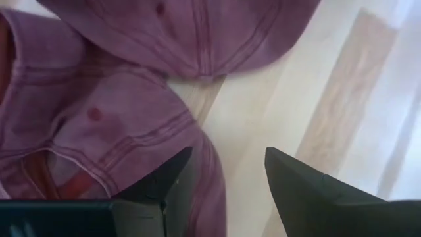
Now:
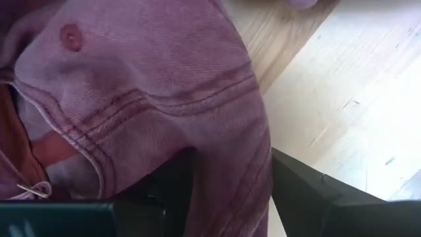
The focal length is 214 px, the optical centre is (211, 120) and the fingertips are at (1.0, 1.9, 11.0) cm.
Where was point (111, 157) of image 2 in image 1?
[117, 183]
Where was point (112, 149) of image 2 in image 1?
[117, 177]
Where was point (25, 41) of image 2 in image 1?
[62, 123]
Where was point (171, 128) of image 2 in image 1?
[150, 154]
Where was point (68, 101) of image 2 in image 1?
[89, 151]
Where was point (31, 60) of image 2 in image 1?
[69, 131]
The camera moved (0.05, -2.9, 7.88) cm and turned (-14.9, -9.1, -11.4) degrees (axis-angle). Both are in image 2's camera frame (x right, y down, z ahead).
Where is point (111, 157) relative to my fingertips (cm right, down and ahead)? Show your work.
Same point in image 1: (117, 183)
Lens distortion: small
With the camera's turn undone = (117, 183) rotated by (14.9, 9.1, 11.4) degrees = (153, 109)
Disparity in y = 109 − 157 = -48 px
Pixels from centre = 109 − 120 = -11 px
Depth = (focal length × move down − pixels from centre × move ahead) / disparity = (214 × (-2.9) − (-11) × 7.88) / (-48) = (-620.6 − (-86.68)) / (-48) = -533.92 / (-48) = 11.1 cm
Right of the camera = (x − centre x) × depth / focal length = (111 − 211) × 11.1 / 214 = -5.2 cm
Down from the camera = (y − centre y) × depth / focal length = (157 − 120) × 11.1 / 214 = 1.9 cm
From the fingertips = (right, down, depth) − fingertips = (-5.2, 1.9, 11.1) − (1.0, 1.9, 11.0) = (-6.2, 0.0, 0.1) cm
Between the fingers? no
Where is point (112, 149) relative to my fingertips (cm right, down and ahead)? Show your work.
Same point in image 1: (117, 177)
Lens distortion: small
With the camera's turn undone = (117, 177) rotated by (14.9, 9.1, 11.4) degrees = (154, 104)
Disparity in y = 104 − 149 = -45 px
Pixels from centre = 104 − 120 = -16 px
Depth = (focal length × move down − pixels from centre × move ahead) / disparity = (214 × (-2.9) − (-16) × 7.88) / (-45) = (-620.6 − (-126.08)) / (-45) = -494.52 / (-45) = 11.0 cm
Right of the camera = (x − centre x) × depth / focal length = (112 − 211) × 11.0 / 214 = -5.1 cm
Down from the camera = (y − centre y) × depth / focal length = (149 − 120) × 11.0 / 214 = 1.5 cm
From the fingertips = (right, down, depth) − fingertips = (-5.1, 1.5, 11.0) − (1.0, 1.9, 11.0) = (-6.1, -0.4, 0.0) cm
Between the fingers? no
